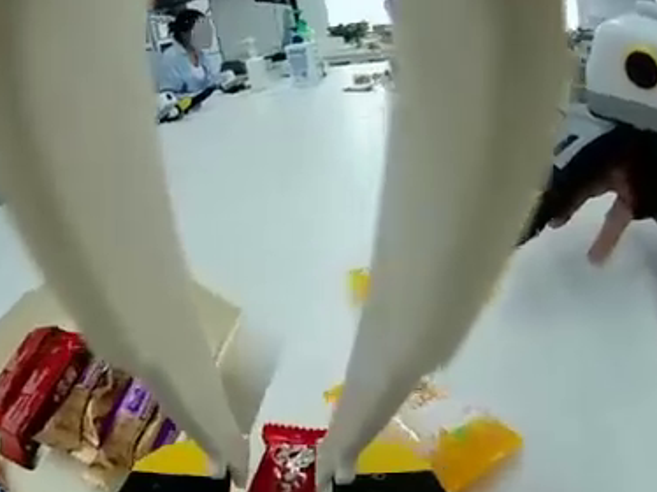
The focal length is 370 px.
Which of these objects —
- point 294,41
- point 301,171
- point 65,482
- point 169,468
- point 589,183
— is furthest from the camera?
point 294,41

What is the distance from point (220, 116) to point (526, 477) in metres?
0.903

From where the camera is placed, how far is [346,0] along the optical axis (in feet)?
12.226

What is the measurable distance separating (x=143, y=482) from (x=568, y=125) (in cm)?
28.1

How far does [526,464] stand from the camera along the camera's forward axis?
0.113m

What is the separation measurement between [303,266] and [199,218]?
0.473 feet

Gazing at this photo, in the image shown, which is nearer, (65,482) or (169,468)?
(169,468)

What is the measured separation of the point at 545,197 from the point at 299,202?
213 millimetres

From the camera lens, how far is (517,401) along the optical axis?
14.0 cm

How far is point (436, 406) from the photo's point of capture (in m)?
0.128

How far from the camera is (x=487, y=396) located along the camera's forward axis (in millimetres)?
146

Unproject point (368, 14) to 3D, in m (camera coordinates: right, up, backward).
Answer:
(0.544, 2.708, -3.740)

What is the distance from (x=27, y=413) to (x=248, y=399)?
4.76 inches

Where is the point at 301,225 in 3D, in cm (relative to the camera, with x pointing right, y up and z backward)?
(-2.2, 1.6, -29.8)

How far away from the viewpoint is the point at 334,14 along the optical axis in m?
3.829

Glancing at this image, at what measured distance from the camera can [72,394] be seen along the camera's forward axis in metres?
0.139

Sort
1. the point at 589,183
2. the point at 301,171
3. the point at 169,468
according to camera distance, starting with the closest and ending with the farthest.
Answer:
the point at 169,468 → the point at 589,183 → the point at 301,171

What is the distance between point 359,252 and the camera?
25.6 centimetres

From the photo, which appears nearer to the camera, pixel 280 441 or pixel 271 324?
pixel 280 441

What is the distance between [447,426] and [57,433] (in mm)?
173

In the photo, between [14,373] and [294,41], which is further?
[294,41]

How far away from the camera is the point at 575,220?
26.0 centimetres

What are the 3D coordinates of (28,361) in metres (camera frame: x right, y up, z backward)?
(-0.179, -0.067, -0.162)
